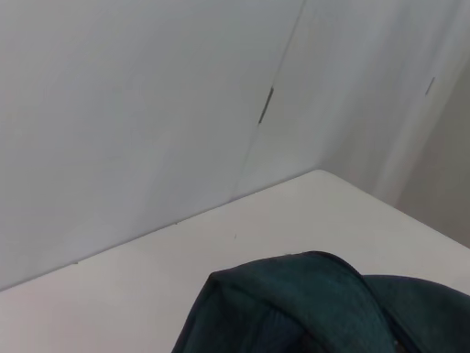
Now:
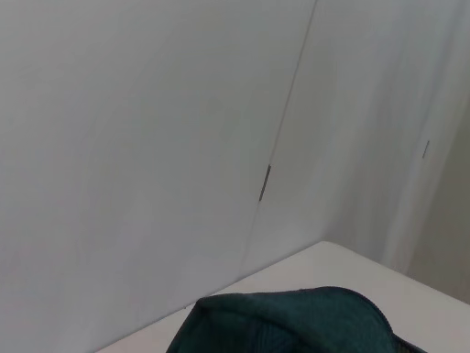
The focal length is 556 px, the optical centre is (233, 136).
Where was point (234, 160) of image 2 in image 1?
[236, 79]
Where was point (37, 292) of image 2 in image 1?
[26, 195]
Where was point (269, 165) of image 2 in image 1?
[272, 88]
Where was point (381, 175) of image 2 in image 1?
[382, 108]
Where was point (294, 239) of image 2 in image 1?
[290, 165]
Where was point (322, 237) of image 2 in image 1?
[317, 165]
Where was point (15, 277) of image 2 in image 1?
[4, 179]
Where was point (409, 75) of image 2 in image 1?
[423, 6]
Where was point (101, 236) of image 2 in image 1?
[95, 144]
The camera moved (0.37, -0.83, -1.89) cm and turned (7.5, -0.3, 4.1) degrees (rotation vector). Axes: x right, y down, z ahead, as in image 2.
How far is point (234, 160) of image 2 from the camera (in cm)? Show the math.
In image 1: (236, 79)
Lens distortion: small
Corrected for the turn = (236, 79) rotated by (-7.5, 0.3, -4.1) degrees = (237, 152)
Disparity in y = 152 - 160 = -8 px, too small to triangulate
Depth ≈ 53.4 cm
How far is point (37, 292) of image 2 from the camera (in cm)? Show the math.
In image 1: (26, 195)
Lens distortion: small
Corrected for the turn = (26, 195) rotated by (-7.5, 0.3, -4.1) degrees = (32, 285)
Disparity in y = 285 - 292 = -7 px, too small to triangulate
Depth ≈ 37.2 cm
